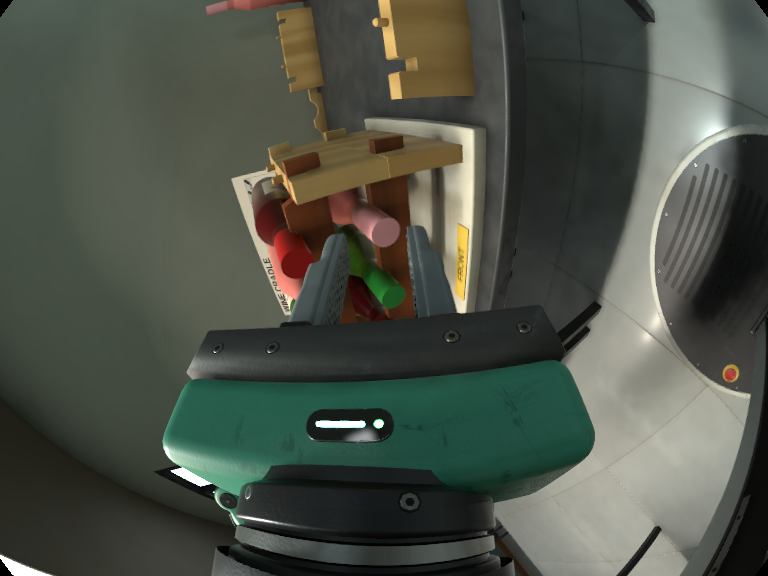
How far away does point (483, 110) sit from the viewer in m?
0.215

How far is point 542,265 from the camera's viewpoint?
1.104m

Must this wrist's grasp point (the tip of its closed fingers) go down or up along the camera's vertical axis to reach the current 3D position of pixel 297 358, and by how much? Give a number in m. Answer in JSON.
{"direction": "down", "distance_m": 0.044}

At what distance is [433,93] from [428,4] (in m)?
0.085

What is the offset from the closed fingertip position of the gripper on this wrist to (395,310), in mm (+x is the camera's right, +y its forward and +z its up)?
(18, 188, -53)

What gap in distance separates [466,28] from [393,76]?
0.090 m

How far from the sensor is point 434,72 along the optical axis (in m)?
0.187

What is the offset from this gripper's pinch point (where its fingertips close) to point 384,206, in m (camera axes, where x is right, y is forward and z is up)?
(0.004, 0.103, 0.053)

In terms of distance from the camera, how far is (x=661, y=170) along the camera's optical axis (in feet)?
1.569

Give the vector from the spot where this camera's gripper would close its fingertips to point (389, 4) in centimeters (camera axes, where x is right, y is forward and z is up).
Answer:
(0.8, -2.4, 19.2)

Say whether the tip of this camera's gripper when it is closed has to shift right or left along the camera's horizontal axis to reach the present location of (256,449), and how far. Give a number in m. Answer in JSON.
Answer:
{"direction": "left", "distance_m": 0.024}

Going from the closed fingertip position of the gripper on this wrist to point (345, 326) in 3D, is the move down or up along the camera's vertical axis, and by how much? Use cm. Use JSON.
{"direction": "down", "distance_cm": 3.6}

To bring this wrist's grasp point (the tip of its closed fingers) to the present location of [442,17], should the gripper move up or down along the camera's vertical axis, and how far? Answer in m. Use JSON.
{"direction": "up", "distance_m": 0.203}

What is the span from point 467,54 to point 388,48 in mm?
75

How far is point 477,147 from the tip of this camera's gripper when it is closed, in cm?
15.2

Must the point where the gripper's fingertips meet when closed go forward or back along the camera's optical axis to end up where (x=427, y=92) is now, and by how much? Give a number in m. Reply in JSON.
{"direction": "forward", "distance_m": 0.033}

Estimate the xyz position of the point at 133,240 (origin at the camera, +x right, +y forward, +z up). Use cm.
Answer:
(-72.7, 58.6, 13.8)

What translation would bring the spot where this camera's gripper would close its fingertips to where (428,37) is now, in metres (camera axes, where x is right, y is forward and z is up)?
(0.040, 0.003, 0.180)

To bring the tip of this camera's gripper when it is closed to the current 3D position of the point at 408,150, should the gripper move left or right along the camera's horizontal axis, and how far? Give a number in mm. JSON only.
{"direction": "right", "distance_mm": 25}

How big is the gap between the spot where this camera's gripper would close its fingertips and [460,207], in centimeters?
15.7
